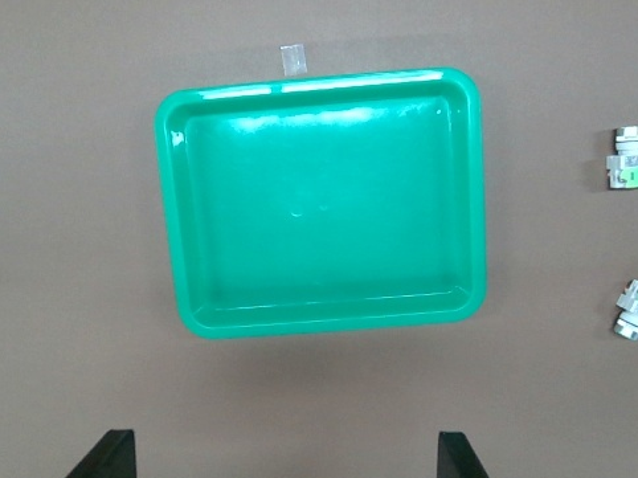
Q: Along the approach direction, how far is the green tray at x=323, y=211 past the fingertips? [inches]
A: 16.0 inches
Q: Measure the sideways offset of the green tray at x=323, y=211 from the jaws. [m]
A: right 0.013 metres
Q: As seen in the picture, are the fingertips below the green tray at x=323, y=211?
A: yes
